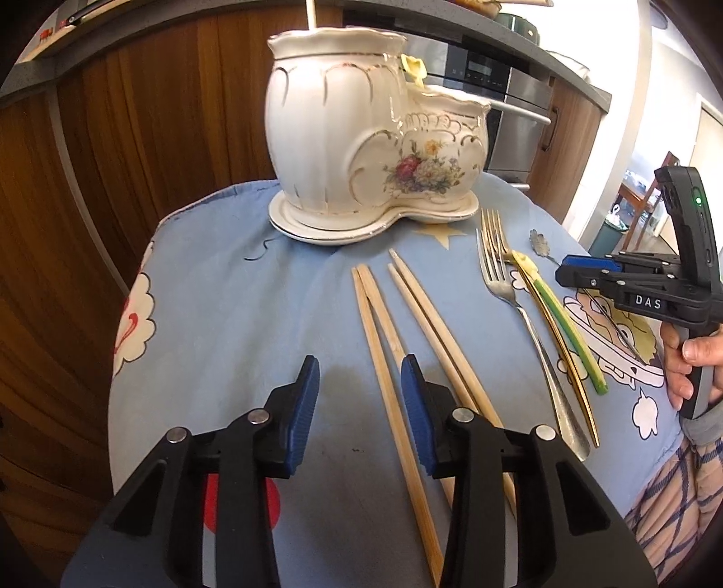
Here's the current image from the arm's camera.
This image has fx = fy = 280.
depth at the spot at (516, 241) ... 23.5 centimeters.
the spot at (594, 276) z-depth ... 16.4 centimeters.
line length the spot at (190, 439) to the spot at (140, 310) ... 13.8 centimeters.
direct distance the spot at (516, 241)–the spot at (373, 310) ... 17.1 centimeters.
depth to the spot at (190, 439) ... 6.2 centimeters.
